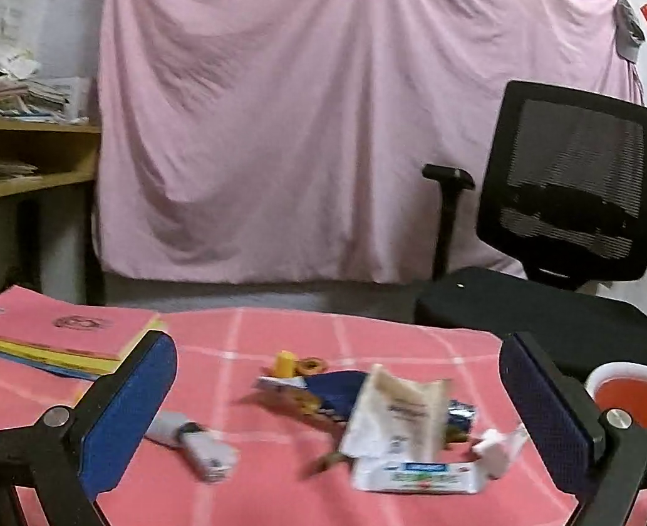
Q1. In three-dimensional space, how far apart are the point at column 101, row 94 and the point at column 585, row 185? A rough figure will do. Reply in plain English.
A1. The distance from the point at column 101, row 94 to the point at column 585, row 185 is 130cm.

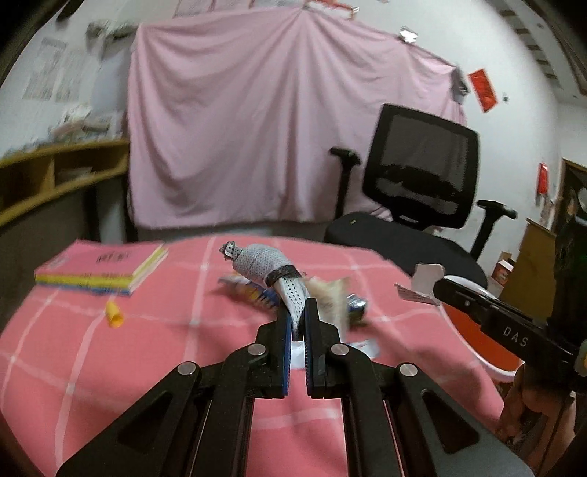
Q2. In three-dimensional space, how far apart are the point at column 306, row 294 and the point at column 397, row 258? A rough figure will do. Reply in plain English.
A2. The distance from the point at column 306, row 294 to the point at column 397, row 258 is 44cm.

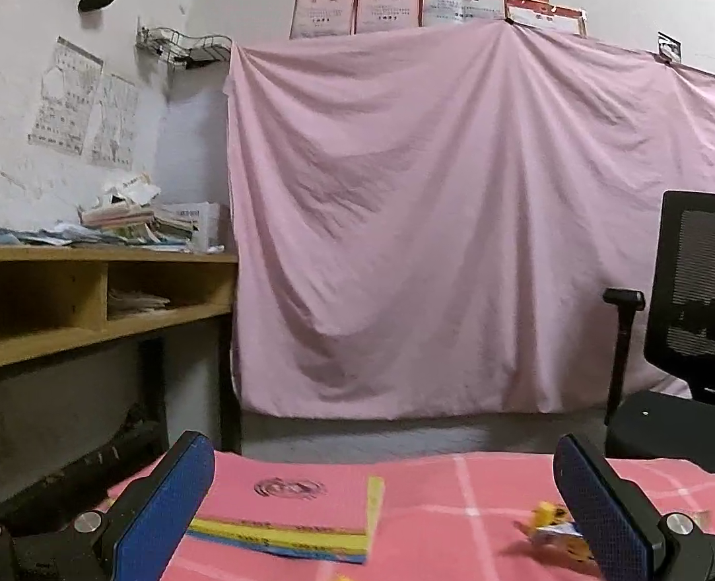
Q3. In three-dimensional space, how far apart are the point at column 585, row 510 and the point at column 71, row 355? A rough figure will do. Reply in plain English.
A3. The distance from the point at column 585, row 510 to the point at column 71, row 355 is 69cm.

